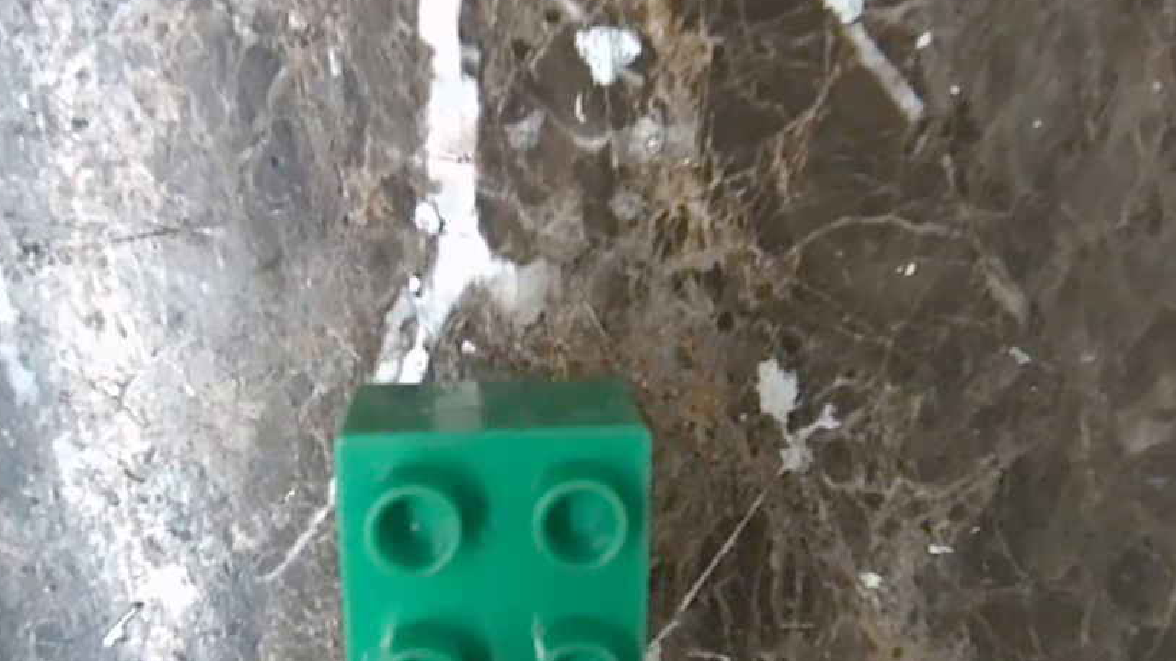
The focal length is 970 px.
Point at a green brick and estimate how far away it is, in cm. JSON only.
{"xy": [494, 480], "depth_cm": 9.7}
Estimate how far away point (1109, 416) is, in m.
0.179
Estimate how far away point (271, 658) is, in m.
0.186
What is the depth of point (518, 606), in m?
0.100
